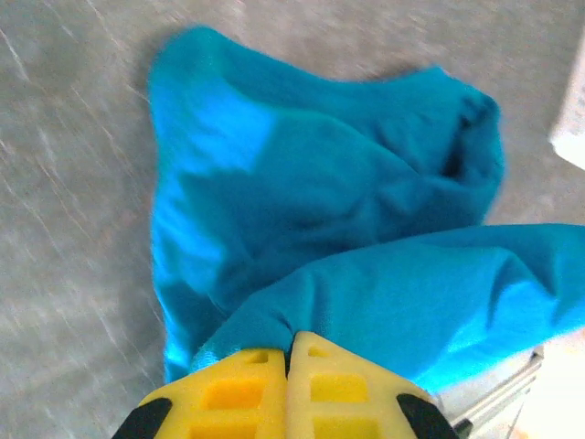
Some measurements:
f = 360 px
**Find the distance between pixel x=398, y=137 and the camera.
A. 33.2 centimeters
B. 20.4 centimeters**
B

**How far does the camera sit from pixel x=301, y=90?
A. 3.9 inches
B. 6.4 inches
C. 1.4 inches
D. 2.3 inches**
B

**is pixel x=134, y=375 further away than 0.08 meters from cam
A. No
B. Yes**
B

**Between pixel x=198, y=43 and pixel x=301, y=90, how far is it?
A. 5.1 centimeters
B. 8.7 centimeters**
A

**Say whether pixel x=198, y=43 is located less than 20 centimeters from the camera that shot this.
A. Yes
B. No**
A

